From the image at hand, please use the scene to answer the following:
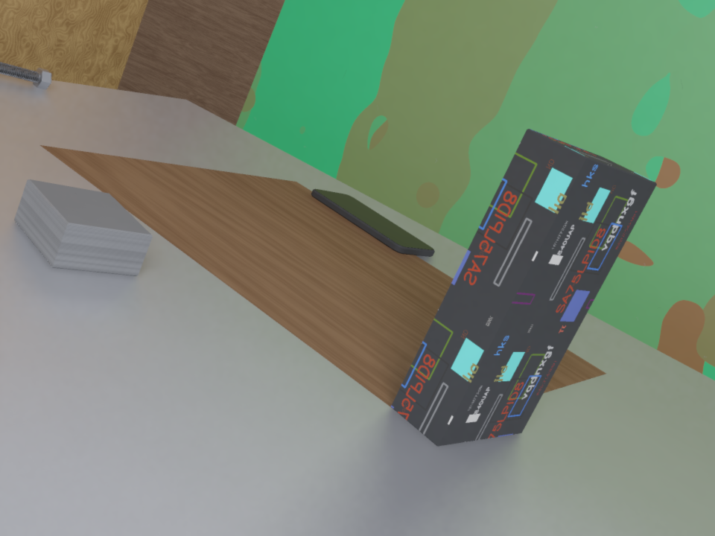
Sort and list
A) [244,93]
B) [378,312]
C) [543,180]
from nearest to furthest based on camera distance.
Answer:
[543,180] < [378,312] < [244,93]

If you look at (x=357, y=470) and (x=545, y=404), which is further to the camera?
(x=545, y=404)

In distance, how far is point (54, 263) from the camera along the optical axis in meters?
0.507

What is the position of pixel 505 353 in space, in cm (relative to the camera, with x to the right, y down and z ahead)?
(8.6, 5.0, 50.1)

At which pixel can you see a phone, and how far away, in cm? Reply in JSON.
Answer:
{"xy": [373, 223], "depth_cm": 93.7}

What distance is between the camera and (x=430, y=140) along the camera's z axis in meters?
1.254

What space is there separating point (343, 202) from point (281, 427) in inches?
21.62

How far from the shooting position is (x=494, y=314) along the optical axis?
0.483m

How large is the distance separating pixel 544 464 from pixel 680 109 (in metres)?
0.728

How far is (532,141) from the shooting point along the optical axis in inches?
18.69

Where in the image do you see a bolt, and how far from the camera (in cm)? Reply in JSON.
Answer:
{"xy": [36, 77], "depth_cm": 89.9}

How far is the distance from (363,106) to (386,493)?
0.932 m

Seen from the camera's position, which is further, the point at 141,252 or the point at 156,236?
the point at 156,236

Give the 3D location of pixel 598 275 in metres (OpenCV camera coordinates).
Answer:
(0.150, 0.005, 0.535)

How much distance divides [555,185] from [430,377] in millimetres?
134

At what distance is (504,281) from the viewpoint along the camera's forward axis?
480 millimetres

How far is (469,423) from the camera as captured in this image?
51.6 cm

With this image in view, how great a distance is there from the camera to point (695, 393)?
87.8cm

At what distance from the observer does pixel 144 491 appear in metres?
0.348
